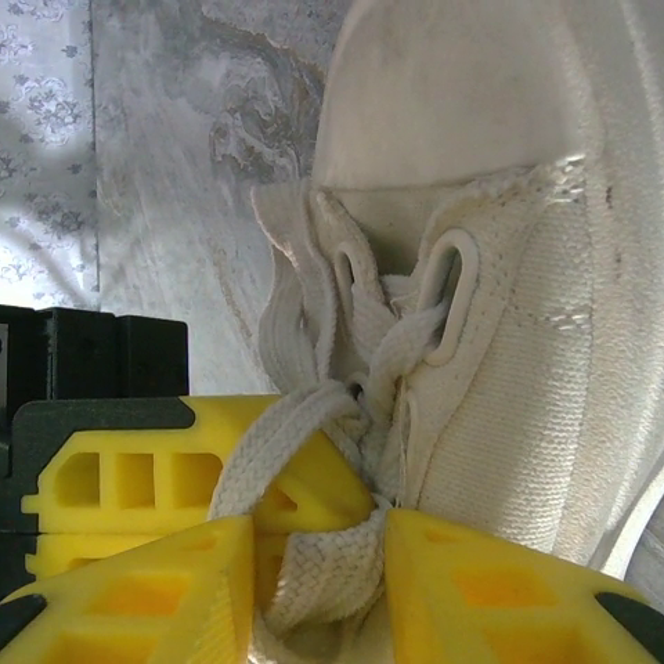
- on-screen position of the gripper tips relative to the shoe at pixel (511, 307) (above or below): below
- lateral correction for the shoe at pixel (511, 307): right 2.9 cm
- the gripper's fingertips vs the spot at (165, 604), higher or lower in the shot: higher
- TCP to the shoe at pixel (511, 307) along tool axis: 0.7 cm
